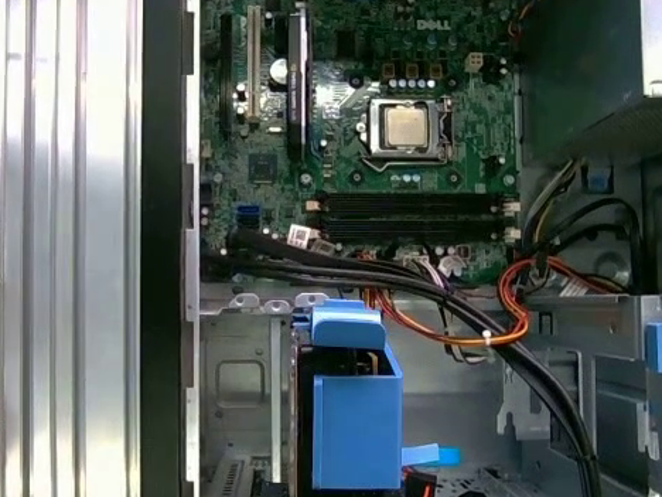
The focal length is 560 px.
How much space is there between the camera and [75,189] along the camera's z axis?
0.426 metres

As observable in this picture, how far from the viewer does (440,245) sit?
0.425 meters

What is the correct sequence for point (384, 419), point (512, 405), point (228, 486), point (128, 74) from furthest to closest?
point (128, 74) > point (512, 405) > point (228, 486) > point (384, 419)

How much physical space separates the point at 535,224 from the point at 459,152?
79 mm

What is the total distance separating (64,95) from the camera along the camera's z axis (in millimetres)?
433

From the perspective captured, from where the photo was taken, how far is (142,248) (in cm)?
25.8

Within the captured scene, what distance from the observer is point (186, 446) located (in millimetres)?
255

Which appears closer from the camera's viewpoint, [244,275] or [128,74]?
[244,275]

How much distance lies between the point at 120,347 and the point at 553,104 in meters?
0.362

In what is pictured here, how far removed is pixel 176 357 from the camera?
25.4 cm

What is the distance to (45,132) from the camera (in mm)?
429

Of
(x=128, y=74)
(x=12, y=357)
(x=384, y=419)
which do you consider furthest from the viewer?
(x=128, y=74)

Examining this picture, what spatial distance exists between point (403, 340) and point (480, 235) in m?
0.099

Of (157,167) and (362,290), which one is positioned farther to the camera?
(362,290)

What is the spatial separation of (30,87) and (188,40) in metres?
0.229

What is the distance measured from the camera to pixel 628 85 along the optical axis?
0.319 metres

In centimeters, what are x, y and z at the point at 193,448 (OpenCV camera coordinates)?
(-6.6, 9.5, 25.8)

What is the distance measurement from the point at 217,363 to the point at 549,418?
24.1cm

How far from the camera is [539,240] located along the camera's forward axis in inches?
17.11

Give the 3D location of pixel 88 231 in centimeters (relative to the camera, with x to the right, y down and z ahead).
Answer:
(-18.7, -1.3, 42.3)

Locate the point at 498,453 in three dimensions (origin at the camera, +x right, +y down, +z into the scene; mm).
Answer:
(131, 161, 434)

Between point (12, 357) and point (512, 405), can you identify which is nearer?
point (512, 405)

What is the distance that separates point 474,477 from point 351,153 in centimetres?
26.5
